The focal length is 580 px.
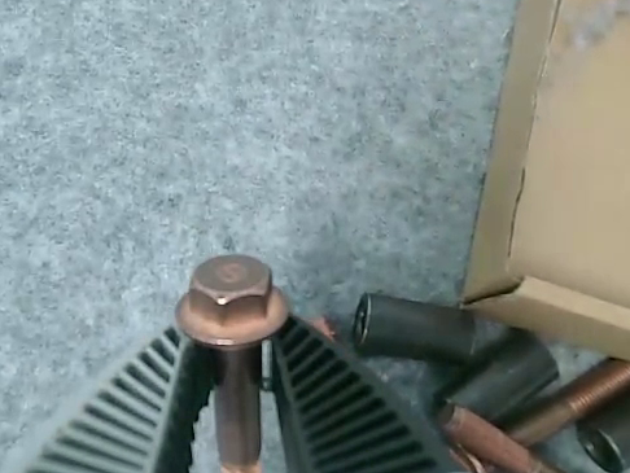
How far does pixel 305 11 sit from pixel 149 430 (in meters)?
0.182

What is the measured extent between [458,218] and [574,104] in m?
0.066

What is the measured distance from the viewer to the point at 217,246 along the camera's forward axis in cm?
19.2

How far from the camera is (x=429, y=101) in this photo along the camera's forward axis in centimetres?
21.9

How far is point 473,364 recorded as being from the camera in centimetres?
17.9

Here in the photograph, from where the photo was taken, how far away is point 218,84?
0.212 meters

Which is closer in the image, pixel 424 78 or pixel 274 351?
pixel 274 351

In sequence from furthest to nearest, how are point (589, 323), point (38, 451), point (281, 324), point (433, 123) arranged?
point (433, 123) → point (589, 323) → point (281, 324) → point (38, 451)

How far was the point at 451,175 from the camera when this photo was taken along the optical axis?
20.9cm

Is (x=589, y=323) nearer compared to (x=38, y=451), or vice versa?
(x=38, y=451)

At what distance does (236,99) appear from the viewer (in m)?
0.211

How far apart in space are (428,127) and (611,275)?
0.079 metres

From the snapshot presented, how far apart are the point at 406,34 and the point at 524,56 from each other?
0.044 m

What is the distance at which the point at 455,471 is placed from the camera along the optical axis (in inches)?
3.18

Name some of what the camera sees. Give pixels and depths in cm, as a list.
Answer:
- copper bolt [233,309]: 10.7 cm

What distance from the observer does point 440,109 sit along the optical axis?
21.8 cm

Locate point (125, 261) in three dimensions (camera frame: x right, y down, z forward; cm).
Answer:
(-6.2, 0.8, 18.7)

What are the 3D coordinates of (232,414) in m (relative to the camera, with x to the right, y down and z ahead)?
(-0.018, 0.038, 0.123)
